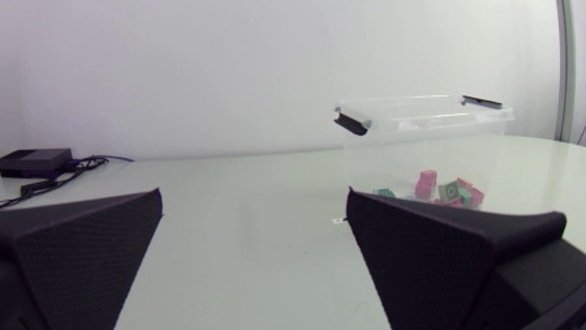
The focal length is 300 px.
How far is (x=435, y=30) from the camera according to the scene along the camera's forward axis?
2.542 ft

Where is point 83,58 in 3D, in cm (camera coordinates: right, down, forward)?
(-58.3, -28.5, 63.5)

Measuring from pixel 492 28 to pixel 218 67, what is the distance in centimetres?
96.3

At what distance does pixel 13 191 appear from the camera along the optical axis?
0.494 meters

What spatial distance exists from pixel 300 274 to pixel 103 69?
0.726 metres

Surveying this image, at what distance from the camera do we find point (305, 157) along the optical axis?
790mm

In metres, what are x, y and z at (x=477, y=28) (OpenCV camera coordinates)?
(0.656, -0.431, 0.795)

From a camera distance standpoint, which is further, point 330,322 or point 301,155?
point 301,155

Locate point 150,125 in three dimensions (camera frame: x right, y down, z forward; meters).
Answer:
(-0.391, -0.100, 0.739)

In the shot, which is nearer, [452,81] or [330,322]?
[330,322]

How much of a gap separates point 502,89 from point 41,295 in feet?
4.068

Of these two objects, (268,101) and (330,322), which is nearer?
(330,322)

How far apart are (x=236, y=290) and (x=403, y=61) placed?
0.753 m

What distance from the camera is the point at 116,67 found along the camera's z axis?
0.665 m

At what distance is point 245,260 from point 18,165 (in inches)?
28.44

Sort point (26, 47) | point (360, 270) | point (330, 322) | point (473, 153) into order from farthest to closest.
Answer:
point (26, 47) > point (473, 153) > point (360, 270) > point (330, 322)

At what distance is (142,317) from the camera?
264 millimetres

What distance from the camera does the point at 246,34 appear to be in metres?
0.698

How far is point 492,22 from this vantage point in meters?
0.798

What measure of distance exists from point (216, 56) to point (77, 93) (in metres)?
0.434

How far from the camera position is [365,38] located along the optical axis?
75.1 cm

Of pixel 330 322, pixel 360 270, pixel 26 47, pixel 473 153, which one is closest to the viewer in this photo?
pixel 330 322

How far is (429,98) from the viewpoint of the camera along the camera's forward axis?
53.2cm
